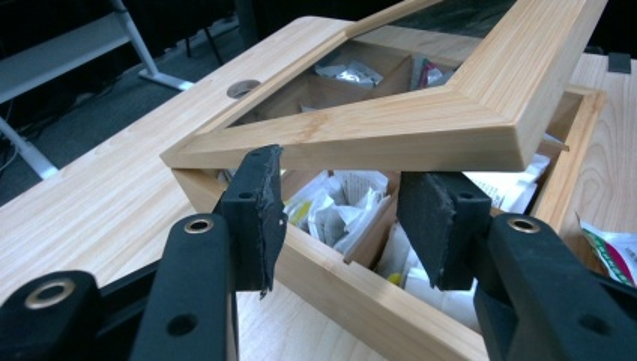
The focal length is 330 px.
From where the picture was taken, the box at [361, 291] is about 0.156 m away.
In the real scene, the box at [361, 291] and the raised lid at [391, 127] are separated by 0.093 m, point to point.
Taking depth into account, pixel [522, 269] and pixel [595, 191] are 0.281 m apart.
Comparing how far pixel [595, 191] and the raised lid at [391, 127] are from the camera, the nearer is the raised lid at [391, 127].
The distance from the camera to pixel [202, 75] is 1.919 m.
A straight line from pixel [320, 294] to pixel [202, 75] would be 1.976 m long.
Ranking pixel [522, 269] and pixel [320, 294] by depth, the farther comes out as pixel [320, 294].
Pixel [343, 282] appears at a camera distance of 0.162 m.
